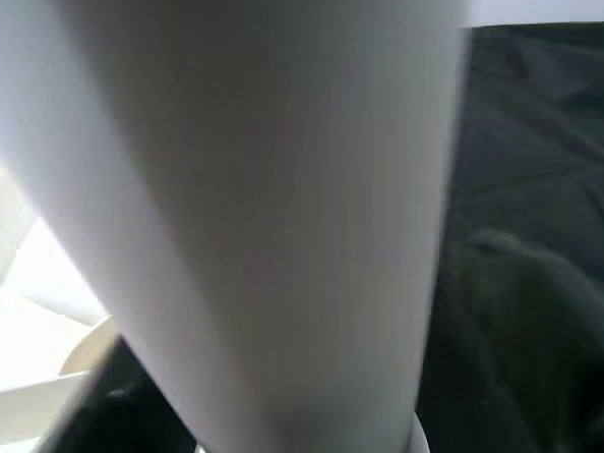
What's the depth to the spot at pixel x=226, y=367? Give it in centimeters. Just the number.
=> 4
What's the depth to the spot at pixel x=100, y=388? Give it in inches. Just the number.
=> 2
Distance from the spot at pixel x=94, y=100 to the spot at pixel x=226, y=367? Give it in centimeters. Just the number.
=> 3
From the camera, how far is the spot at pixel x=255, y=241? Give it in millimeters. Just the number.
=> 36
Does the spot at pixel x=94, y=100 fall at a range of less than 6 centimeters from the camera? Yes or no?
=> yes
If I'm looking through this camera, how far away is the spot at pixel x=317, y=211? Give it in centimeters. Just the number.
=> 4
